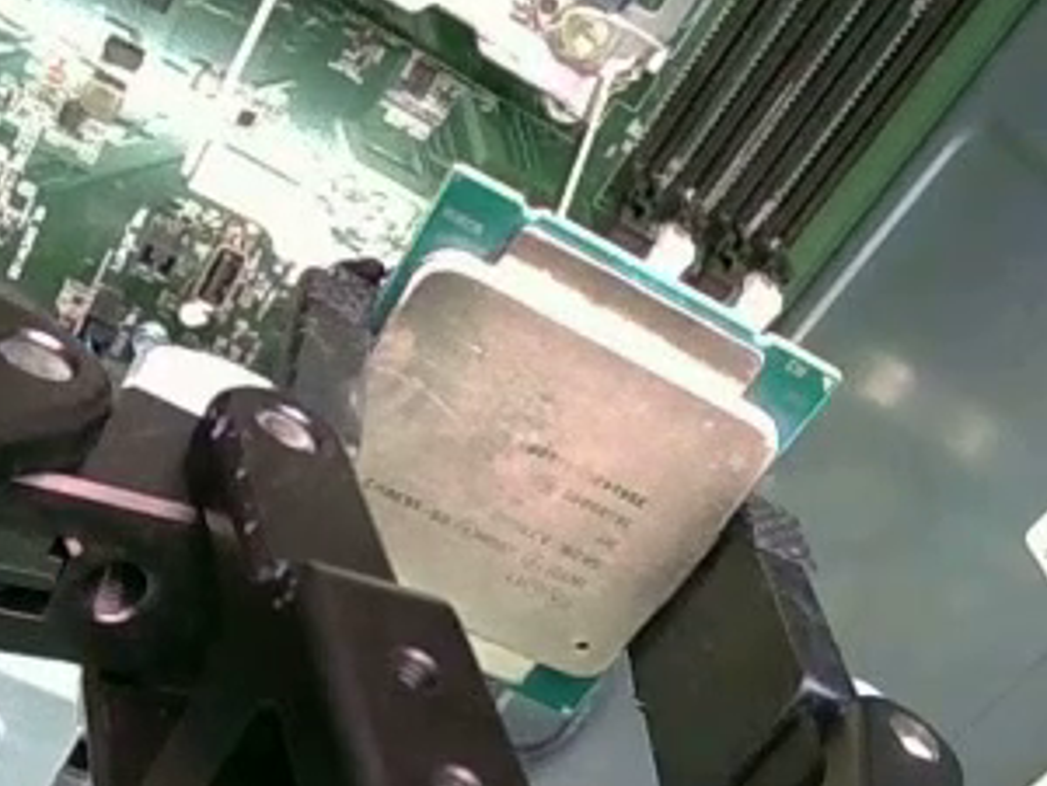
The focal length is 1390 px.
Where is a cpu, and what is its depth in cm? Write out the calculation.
Pixel: (567, 455)
Endpoints: (368, 360), (707, 548)
Size in the image = √((707 − 368)² + (548 − 360)²) = 388 px
Actual size ≈ 4.2 cm
Depth = focal length × actual size / size in the image = 1390 × 4.2 / 388 = 15.0 cm
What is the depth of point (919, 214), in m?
0.256
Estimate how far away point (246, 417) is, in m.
0.119
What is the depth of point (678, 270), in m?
0.259
